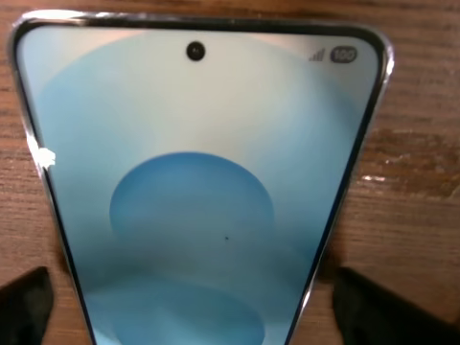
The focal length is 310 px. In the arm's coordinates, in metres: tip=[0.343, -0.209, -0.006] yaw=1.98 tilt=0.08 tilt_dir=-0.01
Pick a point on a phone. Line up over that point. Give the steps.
Phone: pixel (198, 115)
Going straight down, the gripper lands at: (193, 279)
Offset right in the picture ≈ 0.001 m
Offset up in the picture ≈ 0.053 m
Picture right, in the arm's axes = (cos(yaw), sin(yaw)) = (cos(1.98), sin(1.98)) = (-0.398, 0.917)
Picture up, in the arm's axes = (-sin(yaw), cos(yaw)) = (-0.917, -0.398)
Move = offset right · picture right + offset up · picture up = 0.001 · (-0.398, 0.917) + 0.053 · (-0.917, -0.398) = (-0.049, -0.020) m
New position = tip + move = (0.343, -0.209) + (-0.049, -0.020) = (0.294, -0.229) m
Length of the move = √((-0.049)² + (-0.020)²) = 0.053 m
Already lined up (within 0.02 m)? 0.053 ≥ 0.02, so no
